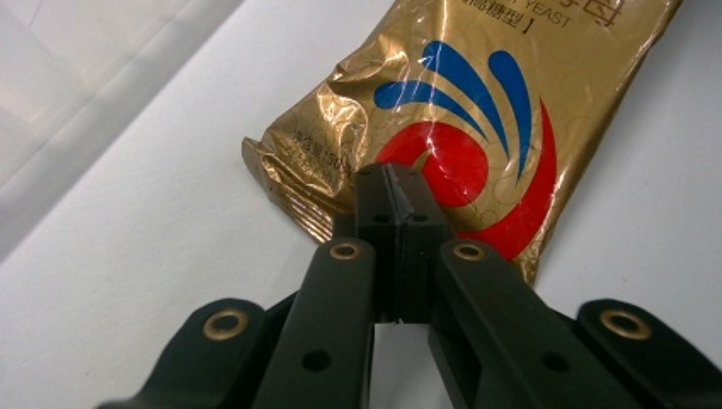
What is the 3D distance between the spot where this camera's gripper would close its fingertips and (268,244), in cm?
4.0

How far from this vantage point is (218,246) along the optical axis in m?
0.115

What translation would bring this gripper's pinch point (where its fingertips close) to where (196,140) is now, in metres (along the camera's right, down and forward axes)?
(-0.069, -0.025, 0.022)

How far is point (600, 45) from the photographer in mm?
96

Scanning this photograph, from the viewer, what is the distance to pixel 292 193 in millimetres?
104

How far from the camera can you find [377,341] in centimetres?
9.9

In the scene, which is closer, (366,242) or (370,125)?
(366,242)

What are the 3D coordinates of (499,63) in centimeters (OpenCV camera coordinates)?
(3.6, -3.7, 9.6)

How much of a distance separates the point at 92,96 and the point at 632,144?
0.650ft

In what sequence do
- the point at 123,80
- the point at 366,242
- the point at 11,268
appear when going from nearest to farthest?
the point at 366,242, the point at 11,268, the point at 123,80

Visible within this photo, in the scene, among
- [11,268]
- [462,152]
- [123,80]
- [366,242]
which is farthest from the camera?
[123,80]

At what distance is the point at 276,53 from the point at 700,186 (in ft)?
0.506

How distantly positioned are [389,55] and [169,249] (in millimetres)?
88

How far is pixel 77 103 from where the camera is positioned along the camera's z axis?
0.459ft

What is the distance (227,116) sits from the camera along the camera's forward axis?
0.138 m

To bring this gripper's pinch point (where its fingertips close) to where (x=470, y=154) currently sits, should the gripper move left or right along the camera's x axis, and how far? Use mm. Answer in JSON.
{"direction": "right", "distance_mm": 19}

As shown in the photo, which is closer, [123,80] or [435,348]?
[435,348]

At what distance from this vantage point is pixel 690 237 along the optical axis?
105 mm

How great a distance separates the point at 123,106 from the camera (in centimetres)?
14.3

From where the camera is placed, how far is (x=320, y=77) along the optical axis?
0.143 meters

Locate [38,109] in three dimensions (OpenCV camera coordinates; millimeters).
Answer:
(-113, -33, 128)

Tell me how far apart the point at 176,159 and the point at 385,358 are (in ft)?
0.320

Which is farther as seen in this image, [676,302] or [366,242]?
[676,302]

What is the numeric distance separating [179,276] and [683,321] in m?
0.140

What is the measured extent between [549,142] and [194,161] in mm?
112

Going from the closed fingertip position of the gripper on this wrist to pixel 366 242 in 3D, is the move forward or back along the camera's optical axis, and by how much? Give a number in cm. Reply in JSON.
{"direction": "back", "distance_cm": 3.7}

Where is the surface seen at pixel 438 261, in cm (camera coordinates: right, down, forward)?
(1.5, 1.1, 7.1)
